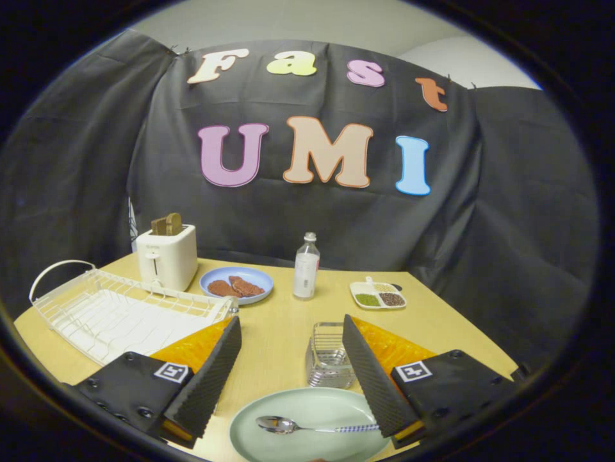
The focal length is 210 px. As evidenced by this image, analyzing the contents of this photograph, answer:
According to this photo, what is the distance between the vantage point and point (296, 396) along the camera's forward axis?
7.99 inches

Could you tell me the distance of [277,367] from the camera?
0.277 metres

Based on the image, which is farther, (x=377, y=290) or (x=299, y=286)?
(x=377, y=290)

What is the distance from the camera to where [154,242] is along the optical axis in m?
0.385

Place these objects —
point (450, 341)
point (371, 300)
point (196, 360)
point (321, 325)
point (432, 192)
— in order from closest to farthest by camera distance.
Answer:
1. point (196, 360)
2. point (321, 325)
3. point (450, 341)
4. point (371, 300)
5. point (432, 192)

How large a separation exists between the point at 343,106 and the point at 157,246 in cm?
89.8

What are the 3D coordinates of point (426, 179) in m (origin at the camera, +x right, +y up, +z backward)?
(0.548, 0.276, -0.830)

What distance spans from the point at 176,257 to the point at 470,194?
1.237 metres

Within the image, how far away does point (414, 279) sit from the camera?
755 millimetres

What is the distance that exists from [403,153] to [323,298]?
0.768 metres

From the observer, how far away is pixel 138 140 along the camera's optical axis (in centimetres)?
68.8

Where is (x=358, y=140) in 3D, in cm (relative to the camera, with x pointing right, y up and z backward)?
(21.5, 43.2, -78.5)

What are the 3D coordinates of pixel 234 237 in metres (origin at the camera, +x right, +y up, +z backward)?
(-0.311, -0.031, -0.854)

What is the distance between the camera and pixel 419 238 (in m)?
0.848

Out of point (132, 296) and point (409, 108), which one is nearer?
point (132, 296)

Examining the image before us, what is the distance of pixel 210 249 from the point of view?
2.818 feet

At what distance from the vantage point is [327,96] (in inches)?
28.78

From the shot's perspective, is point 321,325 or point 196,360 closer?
point 196,360

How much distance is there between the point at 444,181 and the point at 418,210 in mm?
223

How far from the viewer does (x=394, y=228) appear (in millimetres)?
864

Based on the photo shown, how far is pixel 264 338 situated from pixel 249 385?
0.440 ft

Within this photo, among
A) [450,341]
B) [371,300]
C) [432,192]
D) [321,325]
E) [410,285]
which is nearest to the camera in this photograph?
[321,325]

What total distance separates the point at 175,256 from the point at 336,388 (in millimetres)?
455
